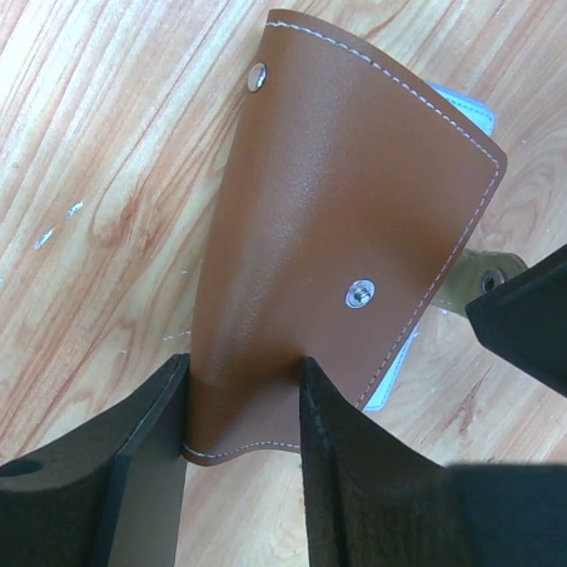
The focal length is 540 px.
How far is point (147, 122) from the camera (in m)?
0.135
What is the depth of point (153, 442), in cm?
9.2
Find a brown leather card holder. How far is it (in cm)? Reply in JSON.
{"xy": [363, 169], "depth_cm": 13.0}
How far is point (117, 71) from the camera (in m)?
0.129
